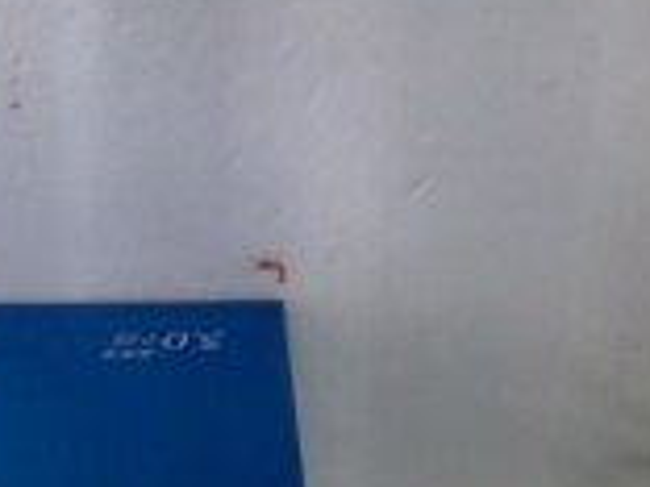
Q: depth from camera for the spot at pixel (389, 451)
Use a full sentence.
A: From where the picture was taken, the spot at pixel (389, 451) is about 31.3 cm away.
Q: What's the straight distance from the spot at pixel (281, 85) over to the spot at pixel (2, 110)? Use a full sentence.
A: The distance of the spot at pixel (281, 85) from the spot at pixel (2, 110) is about 8.3 cm.
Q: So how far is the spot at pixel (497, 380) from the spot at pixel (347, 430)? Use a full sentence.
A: The estimated distance from the spot at pixel (347, 430) to the spot at pixel (497, 380) is 5.3 cm.
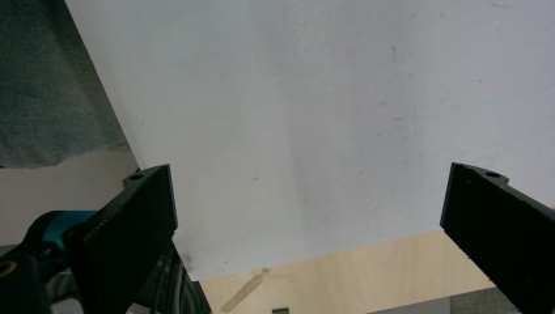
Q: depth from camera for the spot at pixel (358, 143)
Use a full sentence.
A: From where the picture was taken, the spot at pixel (358, 143) is about 25.5 cm away.
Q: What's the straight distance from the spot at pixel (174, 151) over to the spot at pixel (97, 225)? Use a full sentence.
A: The distance of the spot at pixel (174, 151) from the spot at pixel (97, 225) is about 19.8 cm.
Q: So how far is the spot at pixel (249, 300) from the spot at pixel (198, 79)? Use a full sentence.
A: The estimated distance from the spot at pixel (198, 79) to the spot at pixel (249, 300) is 25.9 cm.
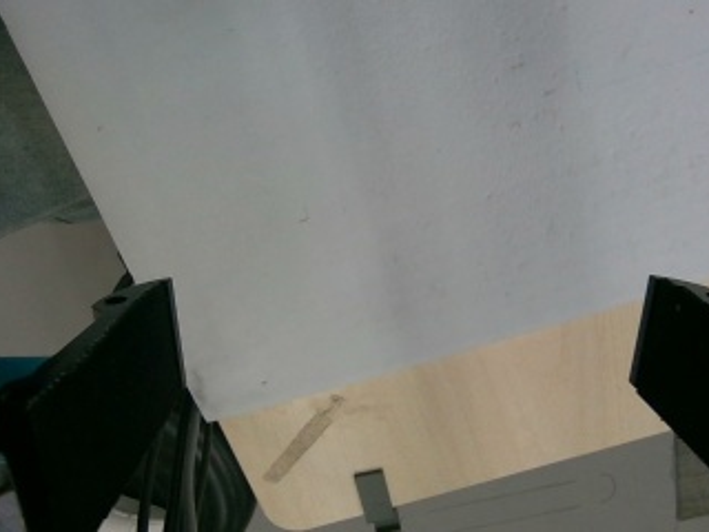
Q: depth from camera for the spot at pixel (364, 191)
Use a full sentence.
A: From where the picture was taken, the spot at pixel (364, 191) is about 25.0 cm away.
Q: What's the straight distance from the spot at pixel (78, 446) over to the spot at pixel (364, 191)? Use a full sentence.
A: The distance of the spot at pixel (78, 446) from the spot at pixel (364, 191) is about 19.9 cm.
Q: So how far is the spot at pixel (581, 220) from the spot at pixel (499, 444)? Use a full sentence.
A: The estimated distance from the spot at pixel (499, 444) to the spot at pixel (581, 220) is 16.1 cm.
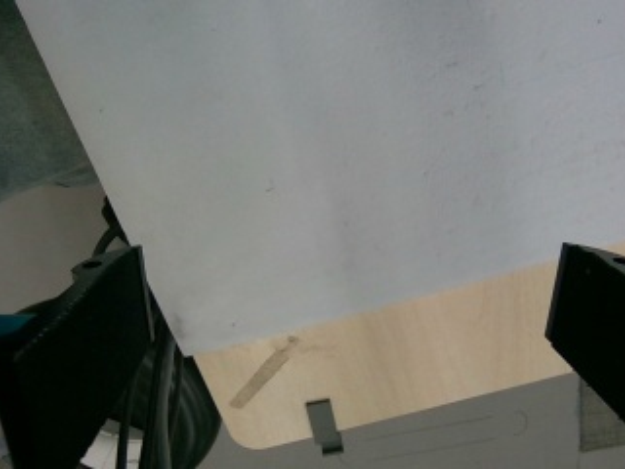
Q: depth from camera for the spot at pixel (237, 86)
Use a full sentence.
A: From where the picture was taken, the spot at pixel (237, 86) is about 24.6 cm away.
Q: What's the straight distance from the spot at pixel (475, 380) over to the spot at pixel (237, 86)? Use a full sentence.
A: The distance of the spot at pixel (475, 380) from the spot at pixel (237, 86) is about 28.6 cm.
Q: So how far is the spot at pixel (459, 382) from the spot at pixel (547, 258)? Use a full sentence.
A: The estimated distance from the spot at pixel (547, 258) to the spot at pixel (459, 382) is 12.3 cm.
